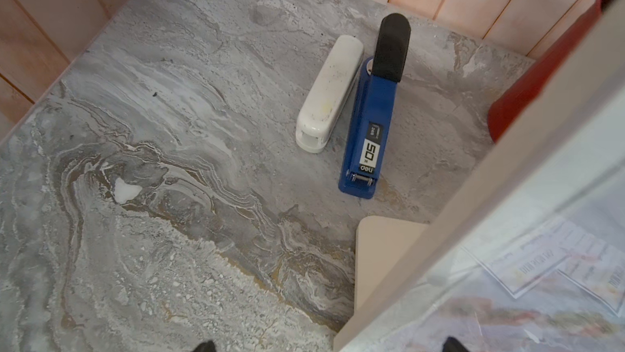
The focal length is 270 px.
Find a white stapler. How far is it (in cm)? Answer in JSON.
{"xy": [328, 95], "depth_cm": 22.7}
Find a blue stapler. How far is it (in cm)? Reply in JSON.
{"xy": [367, 125], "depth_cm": 21.9}
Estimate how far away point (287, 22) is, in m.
0.300
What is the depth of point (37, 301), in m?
0.183
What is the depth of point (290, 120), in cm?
25.9
